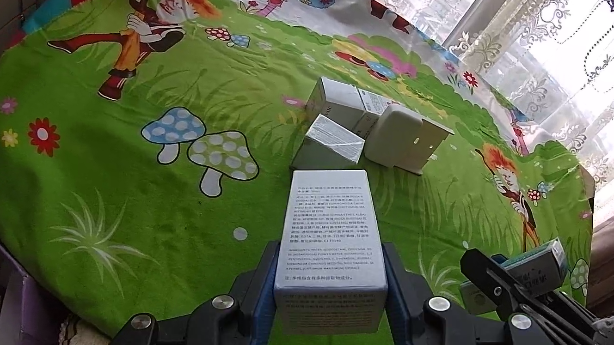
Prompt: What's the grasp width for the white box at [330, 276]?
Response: Around 39mm across.

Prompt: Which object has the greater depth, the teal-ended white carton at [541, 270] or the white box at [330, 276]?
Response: That would be the teal-ended white carton.

